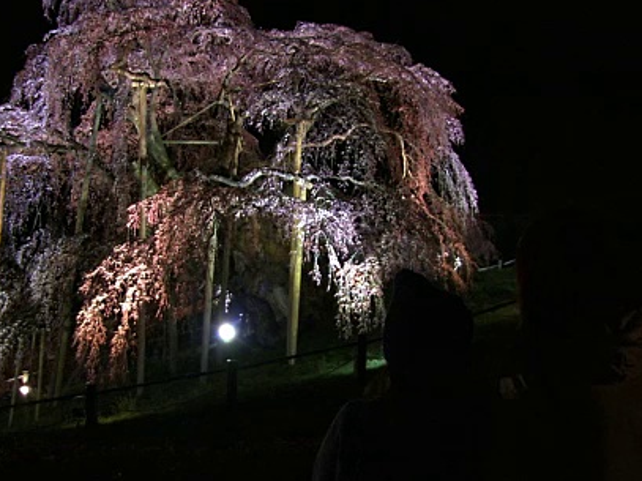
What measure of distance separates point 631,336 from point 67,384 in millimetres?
16545

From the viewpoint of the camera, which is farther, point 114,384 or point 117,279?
point 114,384

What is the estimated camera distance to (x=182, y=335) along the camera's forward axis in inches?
751

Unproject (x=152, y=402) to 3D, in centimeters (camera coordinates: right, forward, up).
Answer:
(-292, 1212, -282)

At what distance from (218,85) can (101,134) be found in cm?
251

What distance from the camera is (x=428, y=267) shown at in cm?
1094

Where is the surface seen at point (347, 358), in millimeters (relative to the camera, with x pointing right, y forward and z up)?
(486, 12849, -2145)

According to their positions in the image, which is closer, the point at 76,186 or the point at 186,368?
the point at 76,186

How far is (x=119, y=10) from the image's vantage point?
11.7 meters

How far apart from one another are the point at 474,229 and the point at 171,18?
6854 millimetres

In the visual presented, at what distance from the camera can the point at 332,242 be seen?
36.7ft

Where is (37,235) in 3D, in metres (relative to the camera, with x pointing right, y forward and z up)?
(-5.25, 12.90, 0.09)

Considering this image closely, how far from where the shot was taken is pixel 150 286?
409 inches

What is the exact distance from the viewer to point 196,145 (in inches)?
570

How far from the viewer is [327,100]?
39.3 feet

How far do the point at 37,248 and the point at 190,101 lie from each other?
399 cm

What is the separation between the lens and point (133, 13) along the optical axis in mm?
11235

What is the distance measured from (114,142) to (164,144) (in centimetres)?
101

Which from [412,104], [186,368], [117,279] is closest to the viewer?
[117,279]

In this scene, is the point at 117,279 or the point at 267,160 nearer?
the point at 117,279

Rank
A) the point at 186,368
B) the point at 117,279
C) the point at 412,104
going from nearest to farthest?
the point at 117,279, the point at 412,104, the point at 186,368

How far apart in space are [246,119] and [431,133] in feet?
11.5

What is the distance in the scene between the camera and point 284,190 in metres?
13.3
